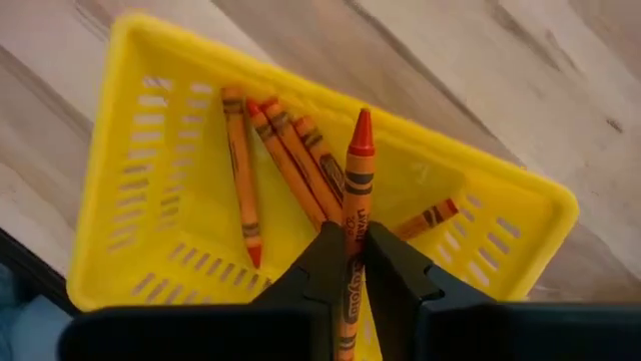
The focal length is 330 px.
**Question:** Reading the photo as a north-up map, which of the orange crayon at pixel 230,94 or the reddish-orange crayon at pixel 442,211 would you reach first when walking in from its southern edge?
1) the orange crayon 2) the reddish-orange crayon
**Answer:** 2

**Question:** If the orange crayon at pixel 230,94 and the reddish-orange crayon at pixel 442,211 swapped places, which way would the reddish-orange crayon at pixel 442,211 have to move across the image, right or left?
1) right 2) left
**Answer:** 2

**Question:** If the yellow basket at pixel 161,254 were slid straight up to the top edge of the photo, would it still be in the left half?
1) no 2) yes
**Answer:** 2

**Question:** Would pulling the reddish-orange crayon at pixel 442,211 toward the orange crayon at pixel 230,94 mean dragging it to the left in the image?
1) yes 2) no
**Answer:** 1

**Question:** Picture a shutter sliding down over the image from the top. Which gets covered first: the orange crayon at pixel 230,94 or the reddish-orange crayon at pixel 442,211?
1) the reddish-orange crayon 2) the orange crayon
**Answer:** 2

